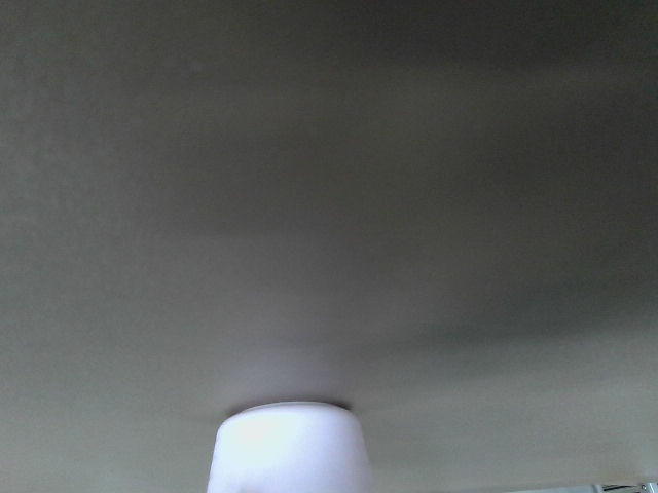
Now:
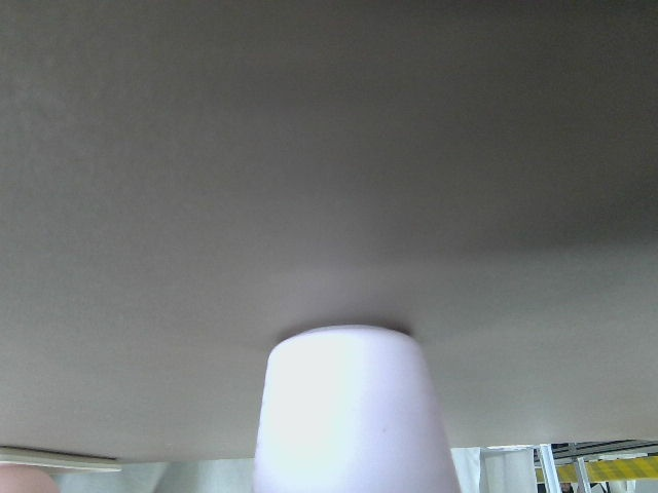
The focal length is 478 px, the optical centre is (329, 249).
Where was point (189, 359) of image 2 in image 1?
[147, 434]
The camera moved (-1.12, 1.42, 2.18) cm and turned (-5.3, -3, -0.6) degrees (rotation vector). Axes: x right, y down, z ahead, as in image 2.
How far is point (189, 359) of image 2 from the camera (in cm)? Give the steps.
In image 1: (147, 434)
Lens distortion: small
Corrected for the turn = (147, 434) rotated by (5.3, 3, 0.6) degrees = (178, 380)
Disparity in y = 380 - 359 = 21 px
Pixels from centre = 380 - 249 = 131 px
Depth = (focal length * move down - pixels from centre * move ahead) / disparity = (478 * 1.42 - 131 * 2.18) / 21 = (678.76 - 285.58) / 21 = 393.18 / 21 = 18.7 cm
